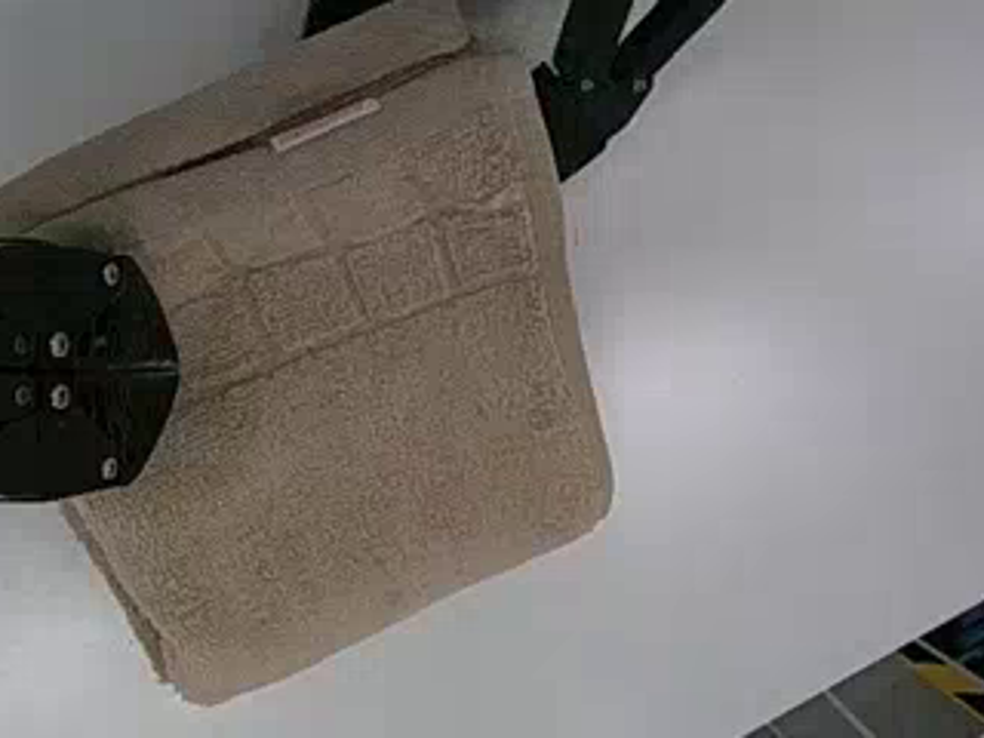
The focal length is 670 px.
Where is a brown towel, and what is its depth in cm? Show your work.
Location: (379, 462)
Edge pixels: (206, 91), (436, 598)
Apparent size = sqrt((436 - 206)^2 + (598 - 91)^2) = 557 px
Actual size ≈ 19.3 cm
Depth = focal length * actual size / apparent size = 670 * 19.3 / 557 = 23.2 cm
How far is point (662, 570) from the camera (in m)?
0.350
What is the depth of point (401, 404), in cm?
22.8
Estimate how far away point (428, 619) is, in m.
0.311
